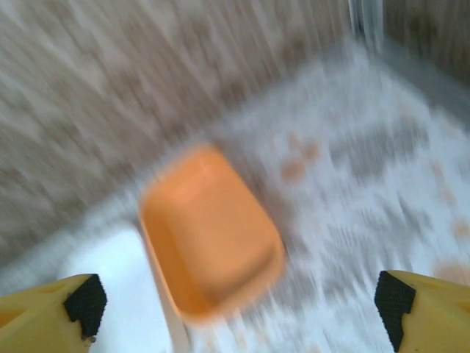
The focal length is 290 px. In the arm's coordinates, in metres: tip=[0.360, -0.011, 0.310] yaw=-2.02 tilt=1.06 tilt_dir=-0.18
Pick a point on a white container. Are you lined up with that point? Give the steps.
White container: pixel (141, 323)
Spot straight below the gripper: (353, 332)
Gap right in the image: about -0.300 m
Gap up in the image: about 0.023 m
Image right, in the arm's axes = (cos(yaw), sin(yaw)) = (cos(-2.02), sin(-2.02)) = (-0.434, -0.901)
Image up, in the arm's axes = (-sin(yaw), cos(yaw)) = (0.901, -0.434)
Move = gap right * image right + gap up * image up = -0.300 * (-0.434, -0.901) + 0.023 * (0.901, -0.434) = (0.151, 0.260) m
Goal = tip + move = (0.360, -0.011) + (0.151, 0.260) = (0.511, 0.249) m
Length of the move = sqrt(0.151^2 + 0.260^2) = 0.301 m
Lined up (within 0.02 m)? 0.301 >= 0.02, so no
